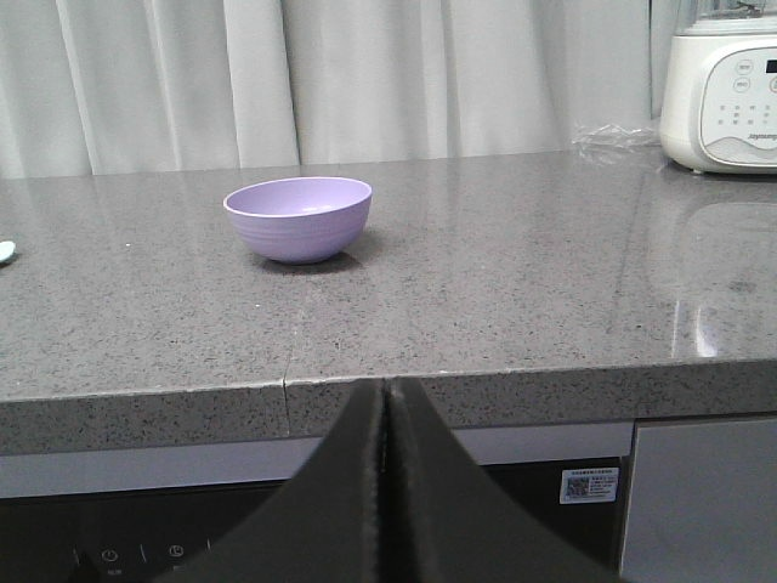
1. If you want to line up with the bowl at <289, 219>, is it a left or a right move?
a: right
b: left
b
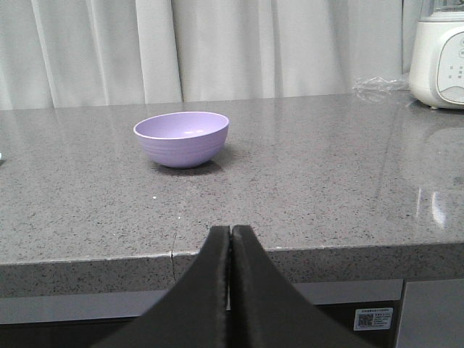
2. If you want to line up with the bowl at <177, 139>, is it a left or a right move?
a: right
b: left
b
